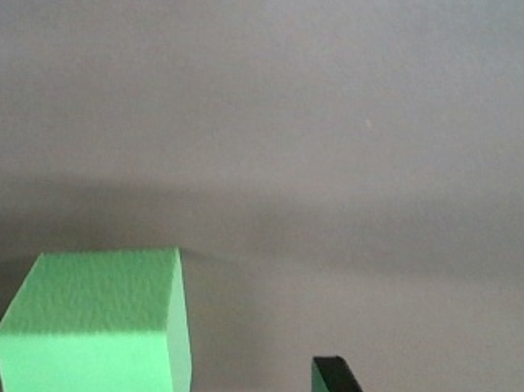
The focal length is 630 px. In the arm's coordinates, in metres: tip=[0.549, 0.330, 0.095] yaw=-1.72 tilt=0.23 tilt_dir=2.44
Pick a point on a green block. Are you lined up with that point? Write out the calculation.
Green block: pixel (93, 331)
Where the gripper would land: (170, 211)
Offset right in the picture ≈ -0.020 m
Offset up in the picture ≈ -0.017 m
Picture right, in the arm's axes = (cos(yaw), sin(yaw)) = (cos(-1.72), sin(-1.72)) = (-0.149, -0.989)
Picture up, in the arm's axes = (-sin(yaw), cos(yaw)) = (0.989, -0.149)
Move = offset right * picture right + offset up * picture up = -0.020 * (-0.149, -0.989) + (-0.017) * (0.989, -0.149) = (-0.014, 0.022) m
Target = tip + move = (0.549, 0.330) + (-0.014, 0.022) = (0.535, 0.352) m
Distance to move = sqrt((-0.014)^2 + 0.022^2) = 0.026 m
Lined up (within 0.02 m)? 0.026 >= 0.02, so no
